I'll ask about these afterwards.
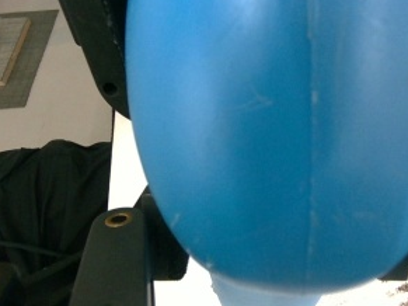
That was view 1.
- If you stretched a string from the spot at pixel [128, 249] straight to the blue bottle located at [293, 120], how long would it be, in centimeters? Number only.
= 4
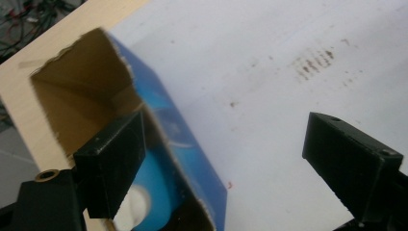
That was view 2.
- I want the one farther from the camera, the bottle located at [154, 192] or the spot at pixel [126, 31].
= spot at pixel [126, 31]
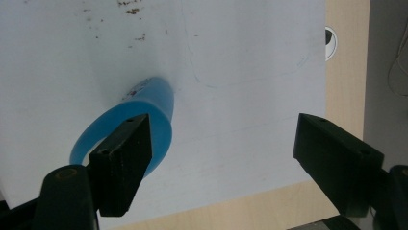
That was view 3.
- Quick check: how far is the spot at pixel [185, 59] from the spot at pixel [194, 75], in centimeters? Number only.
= 3
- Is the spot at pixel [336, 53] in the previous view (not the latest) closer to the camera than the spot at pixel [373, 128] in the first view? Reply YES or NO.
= NO.
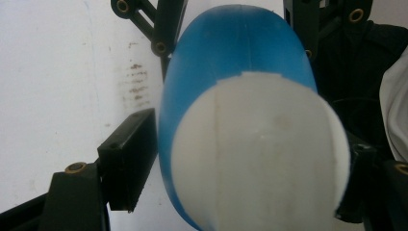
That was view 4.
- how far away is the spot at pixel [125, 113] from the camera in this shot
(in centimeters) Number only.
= 31
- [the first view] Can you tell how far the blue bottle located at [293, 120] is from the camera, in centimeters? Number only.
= 5
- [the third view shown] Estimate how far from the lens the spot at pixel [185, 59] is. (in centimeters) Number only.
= 29
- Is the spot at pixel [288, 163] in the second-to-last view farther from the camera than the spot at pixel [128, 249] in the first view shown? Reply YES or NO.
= YES.
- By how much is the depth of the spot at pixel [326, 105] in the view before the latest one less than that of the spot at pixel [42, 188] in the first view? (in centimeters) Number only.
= 6
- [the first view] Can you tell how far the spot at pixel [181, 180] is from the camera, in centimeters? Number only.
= 6
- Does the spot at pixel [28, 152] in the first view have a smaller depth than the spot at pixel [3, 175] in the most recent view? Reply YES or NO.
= NO.
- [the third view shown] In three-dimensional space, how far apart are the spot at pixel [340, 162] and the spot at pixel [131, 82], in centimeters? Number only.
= 26
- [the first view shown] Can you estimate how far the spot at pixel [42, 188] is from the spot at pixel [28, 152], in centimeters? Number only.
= 6
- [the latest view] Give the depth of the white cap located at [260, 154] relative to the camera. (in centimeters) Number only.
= 5
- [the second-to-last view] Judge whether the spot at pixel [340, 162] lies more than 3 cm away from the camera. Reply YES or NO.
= YES.
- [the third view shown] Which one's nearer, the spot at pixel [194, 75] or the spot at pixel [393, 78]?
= spot at pixel [194, 75]
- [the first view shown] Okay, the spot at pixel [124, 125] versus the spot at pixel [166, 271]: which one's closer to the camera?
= spot at pixel [166, 271]
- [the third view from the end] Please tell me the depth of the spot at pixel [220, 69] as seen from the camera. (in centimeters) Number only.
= 36
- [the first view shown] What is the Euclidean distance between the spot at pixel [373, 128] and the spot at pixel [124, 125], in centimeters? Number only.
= 32
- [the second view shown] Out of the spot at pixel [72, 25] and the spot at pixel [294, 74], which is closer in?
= spot at pixel [294, 74]
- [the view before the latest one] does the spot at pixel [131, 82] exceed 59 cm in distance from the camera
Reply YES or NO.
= NO.
